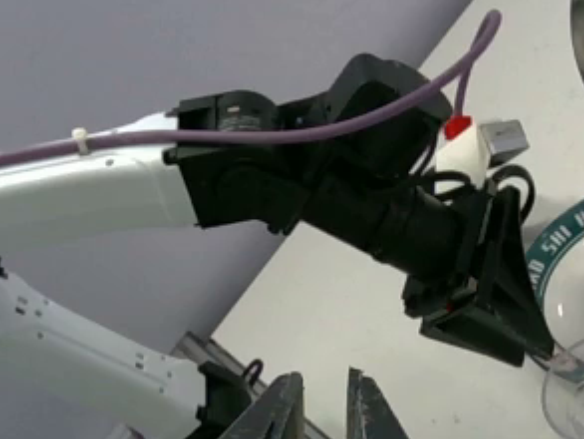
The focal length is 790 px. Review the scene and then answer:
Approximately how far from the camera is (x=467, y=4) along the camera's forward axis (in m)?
1.117

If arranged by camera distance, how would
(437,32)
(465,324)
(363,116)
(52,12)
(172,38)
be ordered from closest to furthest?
(363,116) → (465,324) → (52,12) → (172,38) → (437,32)

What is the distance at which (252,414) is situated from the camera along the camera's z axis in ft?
0.386

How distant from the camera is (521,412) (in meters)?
0.634

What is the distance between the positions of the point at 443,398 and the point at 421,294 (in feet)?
0.609

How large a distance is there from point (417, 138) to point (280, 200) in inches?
3.67

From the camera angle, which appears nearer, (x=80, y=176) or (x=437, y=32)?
(x=80, y=176)

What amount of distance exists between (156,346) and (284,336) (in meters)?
0.191

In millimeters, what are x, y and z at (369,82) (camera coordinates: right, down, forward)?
(47, -80, 471)

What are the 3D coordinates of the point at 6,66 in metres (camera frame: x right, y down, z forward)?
(-0.286, -0.152, 0.830)

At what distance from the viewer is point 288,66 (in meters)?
0.996

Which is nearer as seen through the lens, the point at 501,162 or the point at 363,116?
the point at 363,116

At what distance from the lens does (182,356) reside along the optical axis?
99.2 cm

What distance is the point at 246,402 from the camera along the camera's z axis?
0.406 feet

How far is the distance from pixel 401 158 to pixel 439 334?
14.5 cm

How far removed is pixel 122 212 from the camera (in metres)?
0.502

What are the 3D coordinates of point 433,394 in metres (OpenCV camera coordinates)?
(0.131, 0.161, 0.706)

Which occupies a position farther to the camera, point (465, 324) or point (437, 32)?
point (437, 32)

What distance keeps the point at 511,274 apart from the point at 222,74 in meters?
0.519

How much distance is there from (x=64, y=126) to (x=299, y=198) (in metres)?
0.460

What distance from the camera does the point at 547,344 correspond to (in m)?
0.540

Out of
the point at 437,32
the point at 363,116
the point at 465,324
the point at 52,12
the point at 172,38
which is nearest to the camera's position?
the point at 363,116

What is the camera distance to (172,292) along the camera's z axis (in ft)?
3.246
